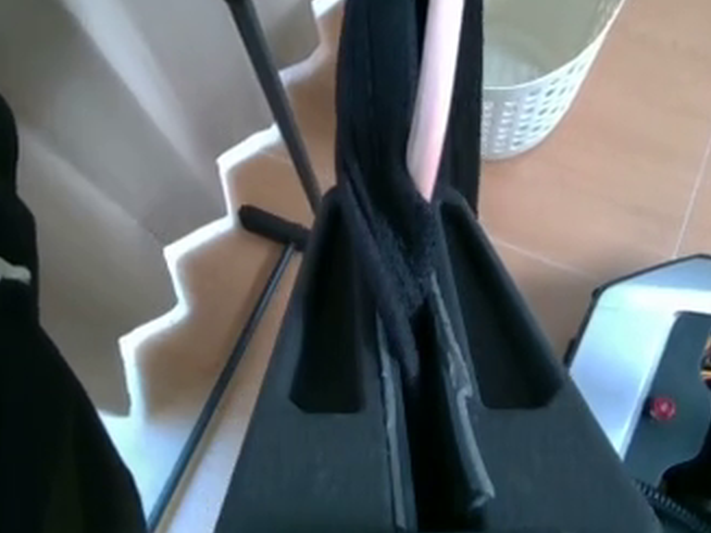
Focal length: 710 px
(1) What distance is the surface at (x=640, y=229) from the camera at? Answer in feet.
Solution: 4.3 ft
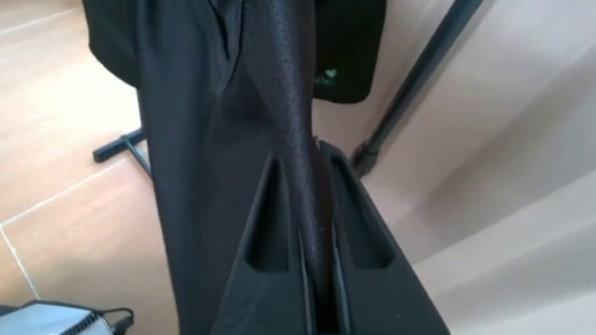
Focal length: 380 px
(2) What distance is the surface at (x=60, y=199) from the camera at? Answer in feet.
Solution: 3.9 ft
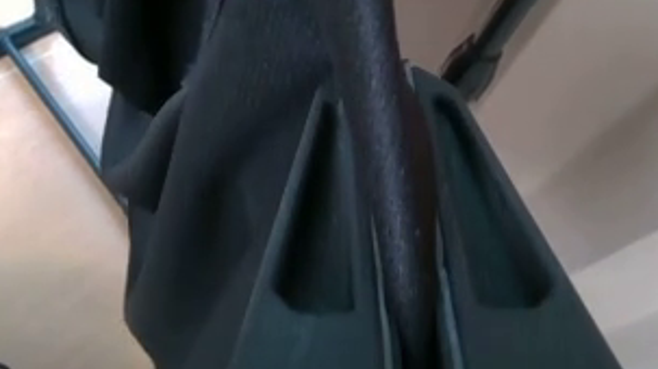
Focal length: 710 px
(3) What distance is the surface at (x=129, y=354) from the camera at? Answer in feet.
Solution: 3.7 ft
